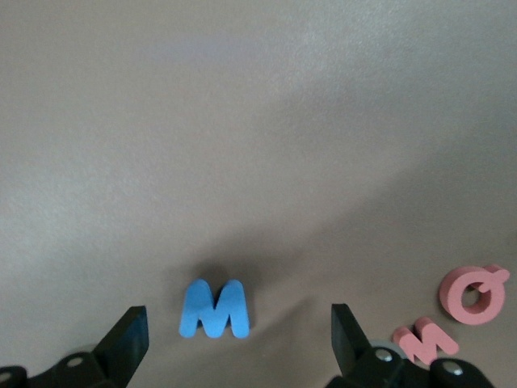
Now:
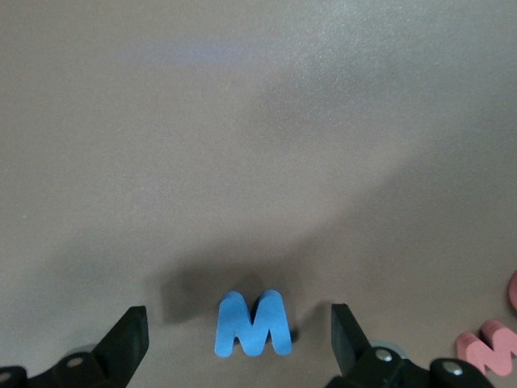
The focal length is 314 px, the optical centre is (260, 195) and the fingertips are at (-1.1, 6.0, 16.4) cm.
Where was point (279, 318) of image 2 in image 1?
[239, 305]
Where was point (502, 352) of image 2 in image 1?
[429, 344]
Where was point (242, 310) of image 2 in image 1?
[206, 296]
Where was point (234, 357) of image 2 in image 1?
[197, 338]
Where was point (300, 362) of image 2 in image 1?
[256, 346]
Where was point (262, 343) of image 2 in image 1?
[222, 326]
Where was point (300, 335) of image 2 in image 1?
[257, 322]
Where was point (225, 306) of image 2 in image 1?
[192, 292]
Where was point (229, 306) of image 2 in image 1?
[195, 292]
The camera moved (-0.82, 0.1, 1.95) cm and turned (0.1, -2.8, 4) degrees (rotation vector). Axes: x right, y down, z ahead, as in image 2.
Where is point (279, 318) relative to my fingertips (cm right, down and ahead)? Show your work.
Same point in image 1: (239, 305)
Lens distortion: small
With the camera's turn undone = (239, 305) rotated by (-0.1, 2.8, -4) degrees = (262, 306)
Disparity in x = 262 − 279 = -17 px
Pixels from centre = 262 − 260 = 2 px
Depth = (focal length × move right − pixels from centre × move ahead) ÷ disparity = (314 × (-0.82) − 2 × 1.95) ÷ (-17) = (-257.48 − 3.9) ÷ (-17) = -261.38 ÷ (-17) = 15.4 cm
Right of the camera = (x − centre x) × depth ÷ focal length = (279 − 260) × 15.4 ÷ 314 = 0.9 cm
Down from the camera = (y − centre y) × depth ÷ focal length = (318 − 195) × 15.4 ÷ 314 = 6.0 cm
Offset = (right, down, depth) − fingertips = (0.9, 6.0, 15.4) − (-1.1, 6.0, 16.4) = (2.0, 0.0, -1.0) cm
Is that point where the fingertips would close? maybe
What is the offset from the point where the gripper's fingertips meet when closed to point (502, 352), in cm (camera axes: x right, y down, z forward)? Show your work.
Same point in image 1: (429, 344)
Lens distortion: small
With the camera's turn undone = (429, 344) rotated by (-0.1, 2.8, -4) degrees = (460, 336)
Disparity in x = 460 − 502 = -42 px
Pixels from centre = 460 − 260 = 200 px
Depth = (focal length × move right − pixels from centre × move ahead) ÷ disparity = (314 × (-0.82) − 200 × 1.95) ÷ (-42) = (-257.48 − 390) ÷ (-42) = -647.48 ÷ (-42) = 15.4 cm
Right of the camera ≈ 12.0 cm
Down from the camera ≈ 7.8 cm
Offset = (right, down, depth) − fingertips = (12.0, 7.8, 15.4) − (-1.1, 6.0, 16.4) = (13.1, 1.8, -1.0) cm
Is that point where the fingertips would close? no
